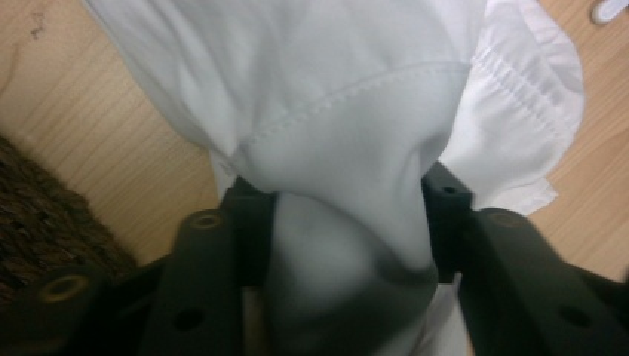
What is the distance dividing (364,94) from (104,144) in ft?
0.41

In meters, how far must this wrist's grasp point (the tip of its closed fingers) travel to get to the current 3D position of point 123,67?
0.10

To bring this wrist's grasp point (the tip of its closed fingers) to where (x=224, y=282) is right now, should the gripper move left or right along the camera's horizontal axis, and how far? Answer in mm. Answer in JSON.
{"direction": "left", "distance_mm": 21}

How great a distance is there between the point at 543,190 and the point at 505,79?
7.4cm

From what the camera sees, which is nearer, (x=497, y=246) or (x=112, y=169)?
(x=497, y=246)

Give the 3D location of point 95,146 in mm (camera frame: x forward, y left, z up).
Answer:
(141, 96, 14)

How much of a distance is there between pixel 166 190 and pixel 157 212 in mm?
11

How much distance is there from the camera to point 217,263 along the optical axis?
64 millimetres

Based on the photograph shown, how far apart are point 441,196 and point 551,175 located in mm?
132

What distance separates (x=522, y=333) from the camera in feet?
0.17

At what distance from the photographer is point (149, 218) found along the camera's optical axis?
0.15 metres

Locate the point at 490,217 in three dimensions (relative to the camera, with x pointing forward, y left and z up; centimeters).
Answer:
(7.7, -4.2, -0.9)

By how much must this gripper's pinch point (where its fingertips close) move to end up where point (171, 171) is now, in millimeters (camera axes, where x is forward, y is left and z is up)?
(39, 70, -1)

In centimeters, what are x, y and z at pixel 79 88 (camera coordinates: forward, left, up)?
(13.8, 10.1, 3.9)

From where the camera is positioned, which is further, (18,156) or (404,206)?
(18,156)

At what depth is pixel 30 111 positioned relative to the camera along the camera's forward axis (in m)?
0.14

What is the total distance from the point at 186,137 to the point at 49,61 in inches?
2.52

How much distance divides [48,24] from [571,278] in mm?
194

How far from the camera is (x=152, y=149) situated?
14.5cm

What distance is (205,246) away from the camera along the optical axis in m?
0.07

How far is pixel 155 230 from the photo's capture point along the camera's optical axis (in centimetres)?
14.8

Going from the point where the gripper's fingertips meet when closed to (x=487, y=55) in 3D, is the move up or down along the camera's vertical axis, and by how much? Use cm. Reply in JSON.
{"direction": "up", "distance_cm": 4.7}

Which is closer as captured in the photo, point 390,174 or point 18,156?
point 390,174

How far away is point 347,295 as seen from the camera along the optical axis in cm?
7.7

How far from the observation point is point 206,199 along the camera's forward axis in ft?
0.49
